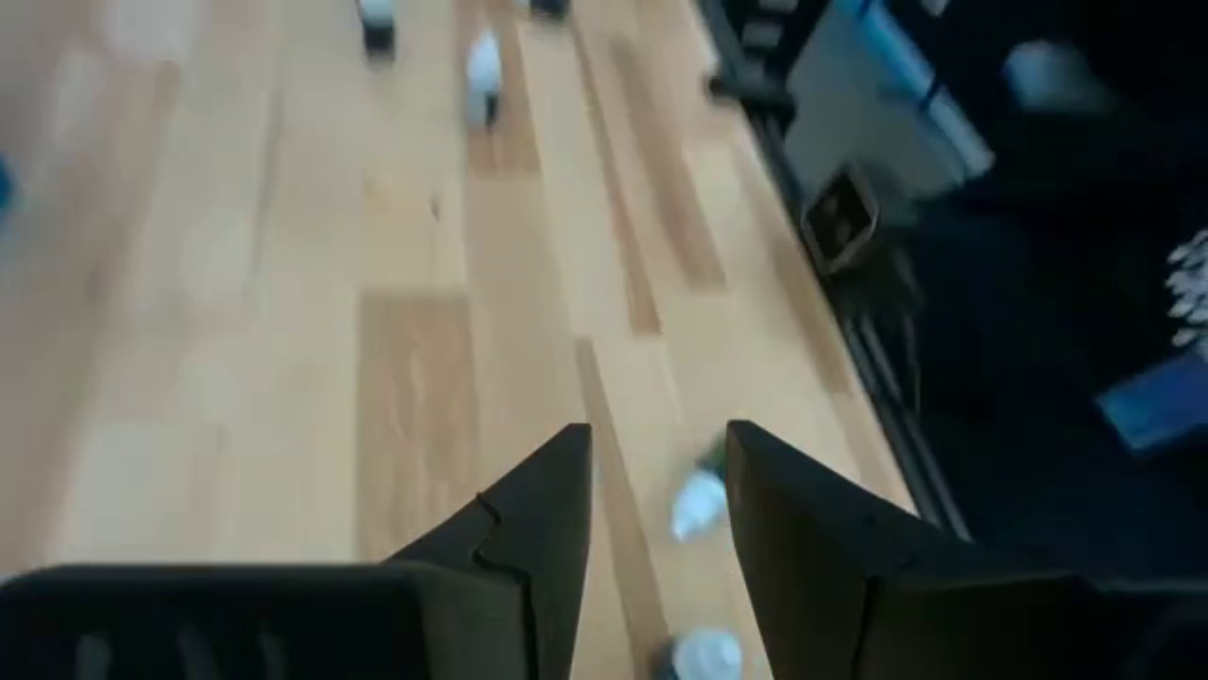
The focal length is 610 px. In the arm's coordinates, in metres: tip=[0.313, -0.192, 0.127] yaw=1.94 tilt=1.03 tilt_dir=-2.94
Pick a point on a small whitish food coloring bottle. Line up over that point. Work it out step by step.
Small whitish food coloring bottle: pixel (697, 505)
Spot straight below the gripper: (537, 625)
Error right in the picture ~ 0.054 m
Error up in the picture ~ 0.042 m
Picture right, in the arm's axes = (cos(yaw), sin(yaw)) = (cos(1.94), sin(1.94)) = (-0.361, 0.933)
Picture up, in the arm's axes = (-sin(yaw), cos(yaw)) = (-0.933, -0.361)
Move = error right * picture right + error up * picture up = 0.054 * (-0.361, 0.933) + 0.042 * (-0.933, -0.361) = (-0.059, 0.035) m
Target = tip + move = (0.313, -0.192) + (-0.059, 0.035) = (0.254, -0.157) m
Distance to move = sqrt((-0.059)**2 + 0.035**2) = 0.069 m
Lined up to begin with (within 0.02 m)? 0.069 >= 0.02, so no
